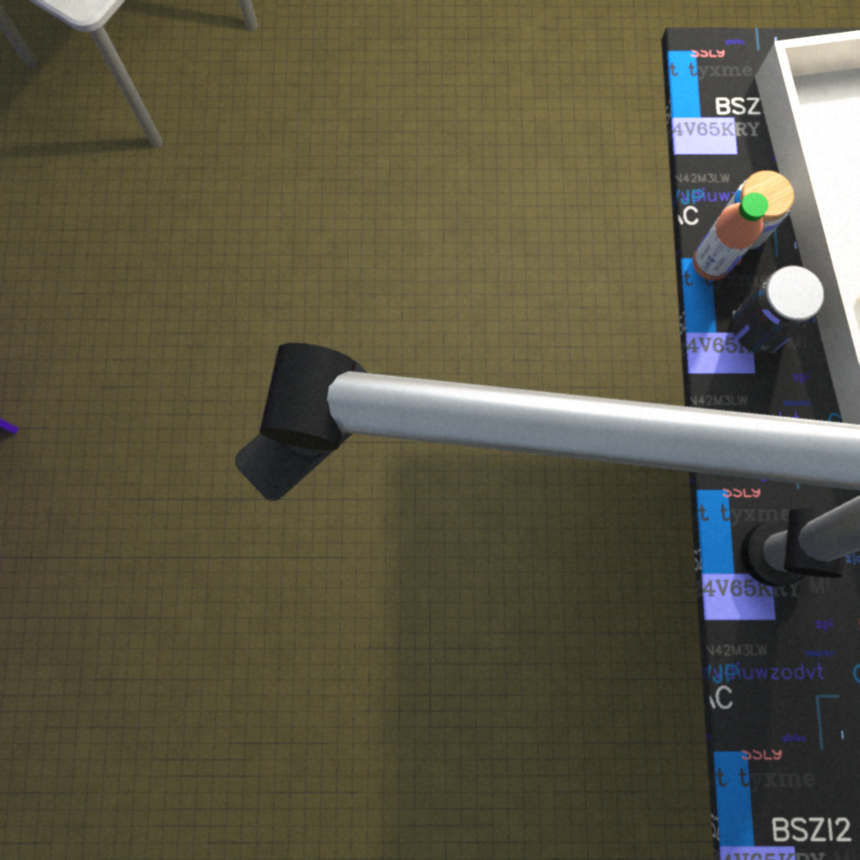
The estimate for the length of the jar at [777, 310] is 12.7 centimeters.
The span of the jar at [777, 310] from edge to edge is 6.9 centimeters.
The estimated width of the bottle is 4.9 centimeters.
The distance of the bottle at [730, 236] from the jar at [777, 310] is about 10.4 centimeters.
